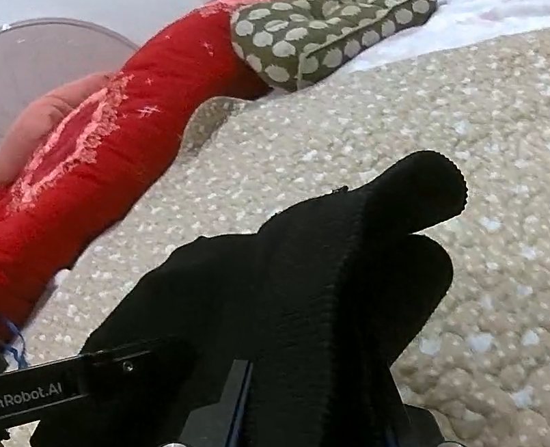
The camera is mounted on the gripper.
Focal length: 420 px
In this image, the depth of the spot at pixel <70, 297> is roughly 50 cm.
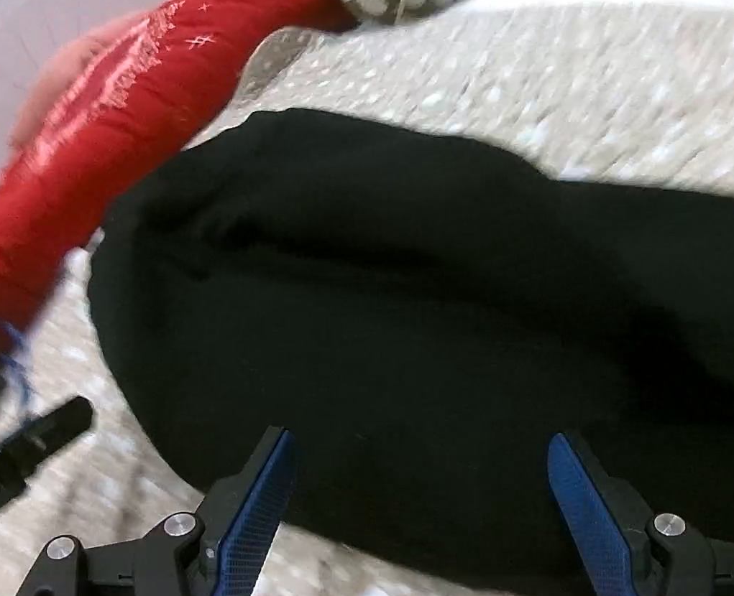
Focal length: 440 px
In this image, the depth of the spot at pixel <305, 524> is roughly 15 cm.
